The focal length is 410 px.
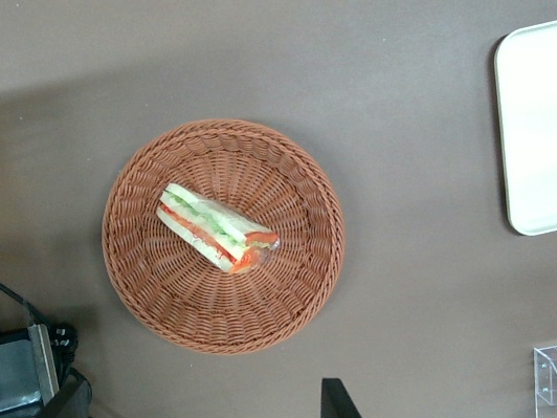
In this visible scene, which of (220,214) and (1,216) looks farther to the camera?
(1,216)

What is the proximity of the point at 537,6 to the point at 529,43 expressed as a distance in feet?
0.142

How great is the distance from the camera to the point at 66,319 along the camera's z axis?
53.1cm

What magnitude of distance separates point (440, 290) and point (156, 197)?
0.407 metres

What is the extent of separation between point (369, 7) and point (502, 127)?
231mm

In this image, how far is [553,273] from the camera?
58.0 cm

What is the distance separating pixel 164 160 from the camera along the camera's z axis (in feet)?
1.611

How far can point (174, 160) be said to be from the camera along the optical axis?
49.8 centimetres

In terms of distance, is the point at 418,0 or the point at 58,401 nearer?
the point at 58,401

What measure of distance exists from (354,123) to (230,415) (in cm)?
44.3

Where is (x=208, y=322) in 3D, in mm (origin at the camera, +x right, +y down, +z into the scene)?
(-92, 149, 527)

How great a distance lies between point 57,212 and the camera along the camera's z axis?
514mm

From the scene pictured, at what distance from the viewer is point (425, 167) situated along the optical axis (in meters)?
0.546

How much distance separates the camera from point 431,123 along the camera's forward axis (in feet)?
1.766

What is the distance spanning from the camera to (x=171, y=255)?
52.1 cm

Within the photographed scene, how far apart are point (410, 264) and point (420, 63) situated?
0.861 ft

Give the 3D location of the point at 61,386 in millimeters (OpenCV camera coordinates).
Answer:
(-272, 222, 486)

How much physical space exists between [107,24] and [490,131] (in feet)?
1.649

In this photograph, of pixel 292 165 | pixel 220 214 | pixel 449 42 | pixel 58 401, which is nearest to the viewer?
pixel 58 401

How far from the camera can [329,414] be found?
13.2 cm

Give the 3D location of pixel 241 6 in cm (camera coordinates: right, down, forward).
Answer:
(-4.6, -24.5, 50.1)

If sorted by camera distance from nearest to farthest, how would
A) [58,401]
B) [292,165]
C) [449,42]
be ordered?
[58,401] → [292,165] → [449,42]

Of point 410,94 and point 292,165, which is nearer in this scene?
point 292,165
